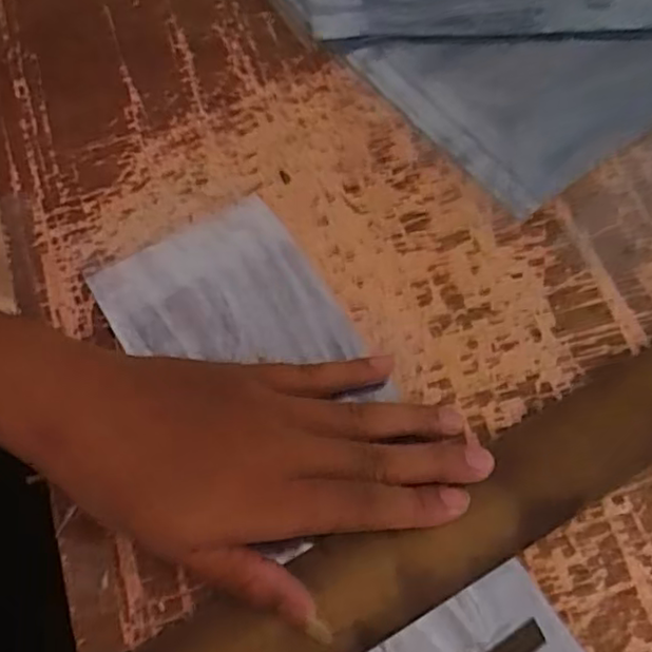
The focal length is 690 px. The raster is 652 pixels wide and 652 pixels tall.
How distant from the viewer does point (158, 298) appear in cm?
34.7

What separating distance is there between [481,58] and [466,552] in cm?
29.5

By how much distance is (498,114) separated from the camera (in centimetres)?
42.3

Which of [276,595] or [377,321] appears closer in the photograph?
[276,595]

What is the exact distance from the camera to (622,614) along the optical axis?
0.31 meters

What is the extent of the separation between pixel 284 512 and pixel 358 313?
126mm

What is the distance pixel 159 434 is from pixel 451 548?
141 millimetres

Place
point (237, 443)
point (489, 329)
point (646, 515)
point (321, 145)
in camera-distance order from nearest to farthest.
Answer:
point (237, 443), point (646, 515), point (489, 329), point (321, 145)

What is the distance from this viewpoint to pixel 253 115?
1.349 ft

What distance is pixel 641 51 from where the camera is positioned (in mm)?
460

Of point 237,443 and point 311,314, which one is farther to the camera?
point 311,314

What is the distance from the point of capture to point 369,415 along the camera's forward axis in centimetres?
31.4

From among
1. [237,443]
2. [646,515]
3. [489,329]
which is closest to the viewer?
[237,443]

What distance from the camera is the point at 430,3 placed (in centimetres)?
44.7

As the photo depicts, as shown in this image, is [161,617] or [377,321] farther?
[377,321]

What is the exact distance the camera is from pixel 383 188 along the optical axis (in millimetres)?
397

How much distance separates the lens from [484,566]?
306mm

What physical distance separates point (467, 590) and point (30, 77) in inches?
14.58

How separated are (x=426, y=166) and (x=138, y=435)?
9.30 inches

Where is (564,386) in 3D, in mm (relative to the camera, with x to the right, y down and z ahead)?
(118, 32, 358)

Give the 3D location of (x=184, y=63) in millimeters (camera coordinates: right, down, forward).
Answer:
(-89, -159, 424)

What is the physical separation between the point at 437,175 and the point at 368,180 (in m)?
0.04

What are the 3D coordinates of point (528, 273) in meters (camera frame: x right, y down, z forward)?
(0.107, -0.027, 0.388)
